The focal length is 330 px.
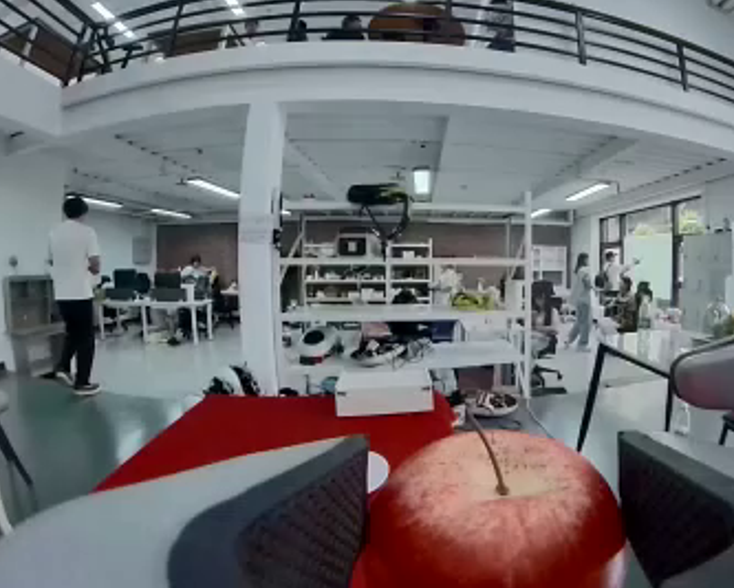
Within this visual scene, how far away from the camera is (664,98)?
1880mm

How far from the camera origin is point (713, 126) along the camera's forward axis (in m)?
1.841

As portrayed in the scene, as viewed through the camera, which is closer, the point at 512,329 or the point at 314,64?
the point at 314,64

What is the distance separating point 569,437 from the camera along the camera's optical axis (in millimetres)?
1798

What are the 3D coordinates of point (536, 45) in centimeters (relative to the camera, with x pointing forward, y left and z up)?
(228.0, -135.4, 230.4)

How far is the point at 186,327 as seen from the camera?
6228 millimetres

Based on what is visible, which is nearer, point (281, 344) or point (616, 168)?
point (281, 344)

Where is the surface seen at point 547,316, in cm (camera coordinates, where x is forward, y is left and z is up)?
(343.9, -204.9, -28.1)

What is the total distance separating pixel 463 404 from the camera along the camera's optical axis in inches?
88.17

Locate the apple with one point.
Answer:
(497, 549)

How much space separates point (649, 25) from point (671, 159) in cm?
186.6

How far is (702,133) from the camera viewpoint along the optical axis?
1878 mm

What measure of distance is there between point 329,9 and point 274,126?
4.997ft

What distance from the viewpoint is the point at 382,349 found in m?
2.717

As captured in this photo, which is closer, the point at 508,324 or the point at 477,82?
the point at 477,82

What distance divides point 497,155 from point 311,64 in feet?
9.022

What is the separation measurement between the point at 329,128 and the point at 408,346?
2.624m

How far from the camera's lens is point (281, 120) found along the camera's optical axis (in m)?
2.655
